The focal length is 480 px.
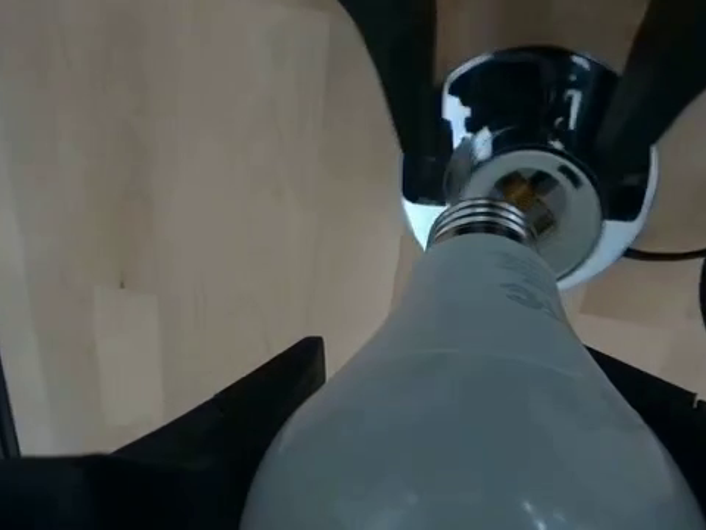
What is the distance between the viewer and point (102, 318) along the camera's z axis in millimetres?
289

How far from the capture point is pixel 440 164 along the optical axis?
0.153 m

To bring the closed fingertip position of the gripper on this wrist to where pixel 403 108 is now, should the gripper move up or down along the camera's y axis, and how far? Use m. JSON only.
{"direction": "up", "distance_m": 0.061}

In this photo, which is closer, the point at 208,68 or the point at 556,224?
the point at 556,224

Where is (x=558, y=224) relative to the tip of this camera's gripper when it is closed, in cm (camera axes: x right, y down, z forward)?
(4.5, -3.2, 3.6)

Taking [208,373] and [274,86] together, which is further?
[208,373]

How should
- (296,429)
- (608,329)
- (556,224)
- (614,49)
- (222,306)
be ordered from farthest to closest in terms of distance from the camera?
(222,306), (608,329), (614,49), (556,224), (296,429)

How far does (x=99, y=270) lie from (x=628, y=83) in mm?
271

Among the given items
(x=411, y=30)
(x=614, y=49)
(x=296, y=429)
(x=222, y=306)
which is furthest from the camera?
(x=222, y=306)

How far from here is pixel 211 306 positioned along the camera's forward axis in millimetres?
265

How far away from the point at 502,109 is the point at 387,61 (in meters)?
0.048

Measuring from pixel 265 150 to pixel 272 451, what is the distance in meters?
0.182

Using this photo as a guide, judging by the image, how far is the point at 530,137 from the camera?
143mm

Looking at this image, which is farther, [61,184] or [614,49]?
[61,184]

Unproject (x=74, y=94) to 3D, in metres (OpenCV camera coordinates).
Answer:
(-0.136, -0.083, 0.242)

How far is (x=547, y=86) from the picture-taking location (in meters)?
0.144

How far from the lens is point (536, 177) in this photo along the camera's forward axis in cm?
14.3

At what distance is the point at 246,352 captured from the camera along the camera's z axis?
0.270 metres

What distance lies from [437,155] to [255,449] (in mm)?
113

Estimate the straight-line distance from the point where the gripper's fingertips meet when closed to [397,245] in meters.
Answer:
0.119

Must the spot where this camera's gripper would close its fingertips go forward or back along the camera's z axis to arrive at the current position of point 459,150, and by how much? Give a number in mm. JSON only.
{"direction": "forward", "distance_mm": 43}

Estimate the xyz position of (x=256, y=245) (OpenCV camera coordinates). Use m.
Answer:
(-0.048, -0.010, 0.245)

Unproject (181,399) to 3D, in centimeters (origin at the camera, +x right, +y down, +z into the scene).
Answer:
(-10.3, 8.2, 29.6)

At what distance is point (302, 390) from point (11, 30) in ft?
0.838

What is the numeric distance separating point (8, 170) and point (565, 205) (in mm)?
284

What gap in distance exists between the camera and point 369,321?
0.242 metres

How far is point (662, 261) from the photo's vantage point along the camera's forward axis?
193 mm
